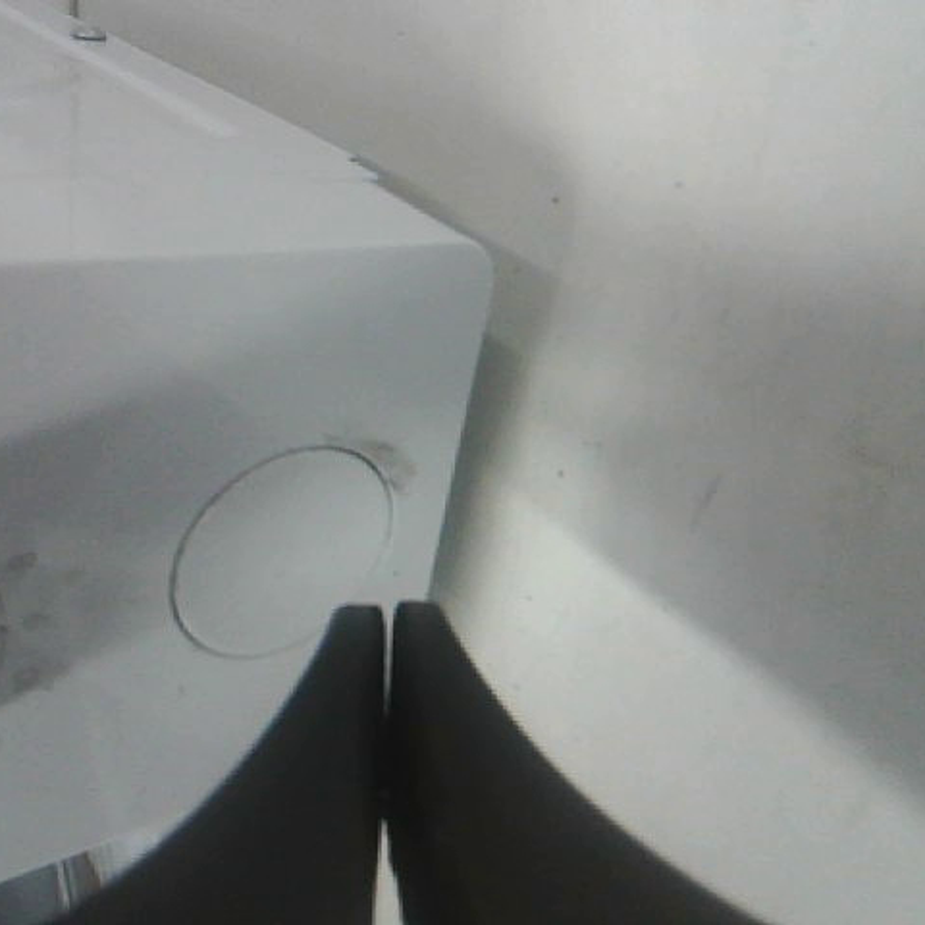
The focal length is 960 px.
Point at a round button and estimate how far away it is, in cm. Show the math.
Pixel: (293, 534)
Opposite edges: (191, 634), (371, 465)
Size in pixels = sqrt((371 - 191)**2 + (634 - 465)**2) = 247 px
Physical size ~ 3.4 cm
Distance from the camera = focal length * physical size / size in pixels = 960 * 3.4 / 247 = 13.2 cm
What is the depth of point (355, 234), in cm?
12.5
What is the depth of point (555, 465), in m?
0.153
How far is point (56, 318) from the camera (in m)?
0.102
